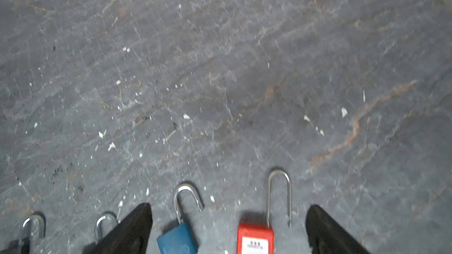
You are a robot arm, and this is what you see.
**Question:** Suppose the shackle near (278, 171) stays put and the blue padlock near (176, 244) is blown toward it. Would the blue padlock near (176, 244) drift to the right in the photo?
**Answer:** yes

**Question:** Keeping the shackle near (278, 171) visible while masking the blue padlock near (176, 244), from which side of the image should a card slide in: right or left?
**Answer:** left

